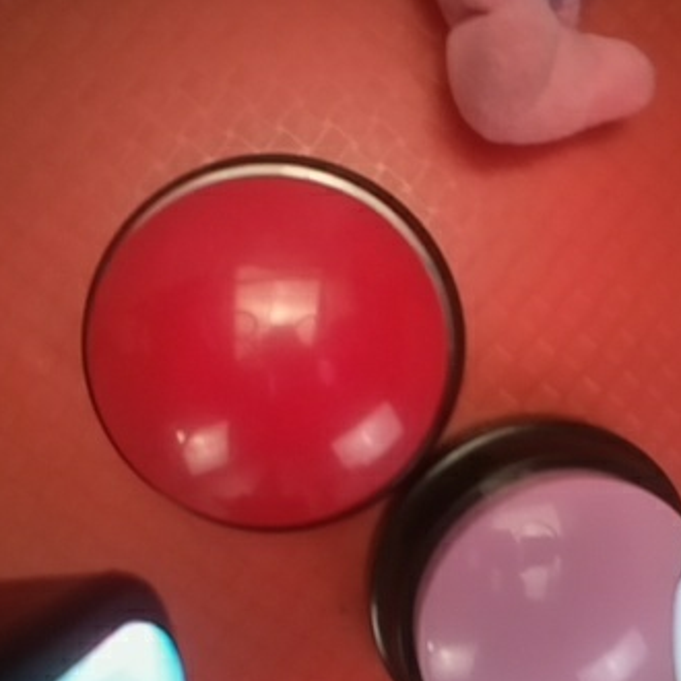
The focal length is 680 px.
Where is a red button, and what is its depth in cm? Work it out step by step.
Pixel: (271, 347)
Endpoints: (83, 343), (463, 343)
Apparent span = 463 - 83 = 380 px
True span ≈ 7.8 cm
Depth = focal length * true span / apparent span = 680 * 7.8 / 380 = 14.0 cm
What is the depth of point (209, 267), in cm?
13.2
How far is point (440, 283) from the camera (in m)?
0.15
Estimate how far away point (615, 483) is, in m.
0.15
